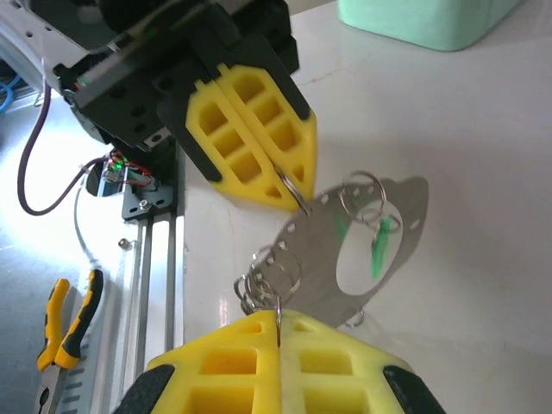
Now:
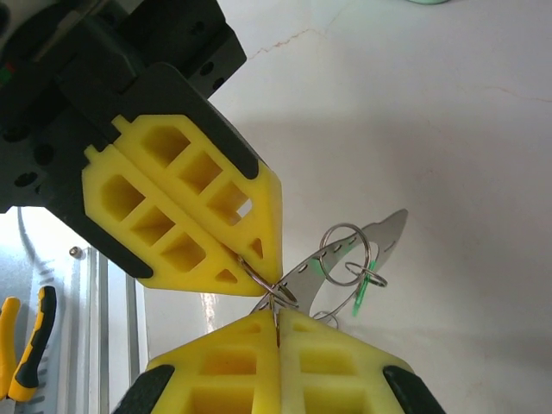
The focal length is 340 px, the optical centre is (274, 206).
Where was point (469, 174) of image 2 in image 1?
[484, 188]
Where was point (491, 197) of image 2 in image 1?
[505, 208]
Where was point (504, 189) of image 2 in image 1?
[517, 201]
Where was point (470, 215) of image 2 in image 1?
[486, 222]
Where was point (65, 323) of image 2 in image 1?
[109, 305]
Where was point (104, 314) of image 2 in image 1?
[145, 298]
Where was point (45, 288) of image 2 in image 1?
[94, 271]
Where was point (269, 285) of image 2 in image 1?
moved
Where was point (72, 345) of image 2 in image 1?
[113, 324]
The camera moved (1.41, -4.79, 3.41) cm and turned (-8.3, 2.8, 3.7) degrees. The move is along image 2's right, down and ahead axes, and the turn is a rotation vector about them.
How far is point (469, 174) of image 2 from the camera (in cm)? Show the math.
In image 1: (484, 188)
Lens distortion: small
Corrected for the turn = (484, 188) rotated by (8.3, -2.8, -3.7) degrees = (463, 126)
Shift in y = 126 - 174 = -48 px
Pixels from centre = 126 - 206 = -80 px
Depth = (focal length · move down - pixels from centre · move ahead) / shift = (340 · (-4.79) - (-80) · 3.41) / (-48) = (-1628.6 - (-272.8)) / (-48) = -1355.8 / (-48) = 28.2 cm
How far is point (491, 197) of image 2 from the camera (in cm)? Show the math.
In image 1: (505, 208)
Lens distortion: small
Corrected for the turn = (505, 208) rotated by (8.3, -2.8, -3.7) degrees = (482, 145)
Shift in y = 145 - 197 = -52 px
Pixels from centre = 145 - 206 = -61 px
Depth = (focal length · move down - pixels from centre · move ahead) / shift = (340 · (-4.79) - (-61) · 3.41) / (-52) = (-1628.6 - (-208.01)) / (-52) = -1420.59 / (-52) = 27.3 cm
